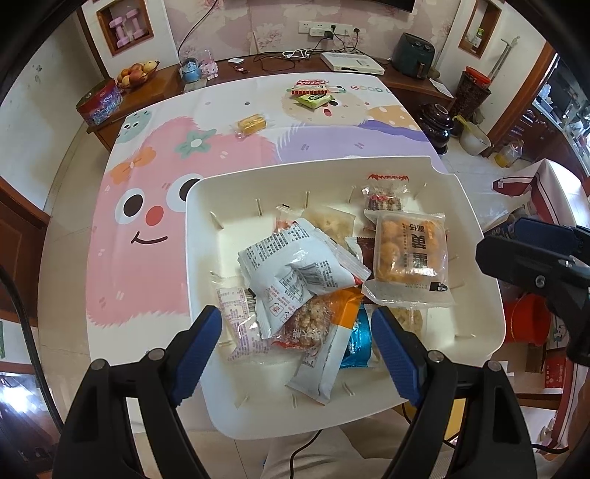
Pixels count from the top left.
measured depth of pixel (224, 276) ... 26.3 cm
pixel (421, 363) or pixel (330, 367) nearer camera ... pixel (421, 363)
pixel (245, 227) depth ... 28.4 cm
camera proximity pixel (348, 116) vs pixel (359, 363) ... pixel (359, 363)
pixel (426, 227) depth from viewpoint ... 22.3 cm
